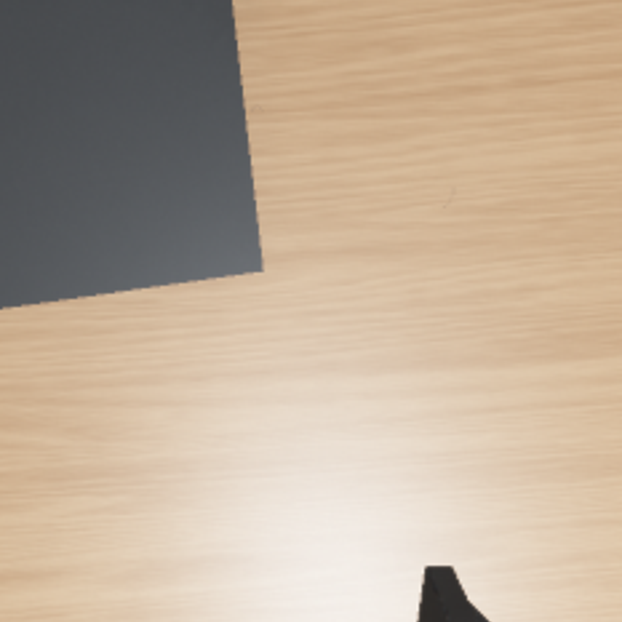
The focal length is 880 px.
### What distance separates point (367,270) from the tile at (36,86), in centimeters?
9.9 centimeters

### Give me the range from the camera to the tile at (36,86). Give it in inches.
8.0 inches

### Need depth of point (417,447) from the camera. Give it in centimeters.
26.9 centimeters

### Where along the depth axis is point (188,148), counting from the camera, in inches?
8.5 inches

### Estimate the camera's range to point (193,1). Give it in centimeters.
20.1 centimeters

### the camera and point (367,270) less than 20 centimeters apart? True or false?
False

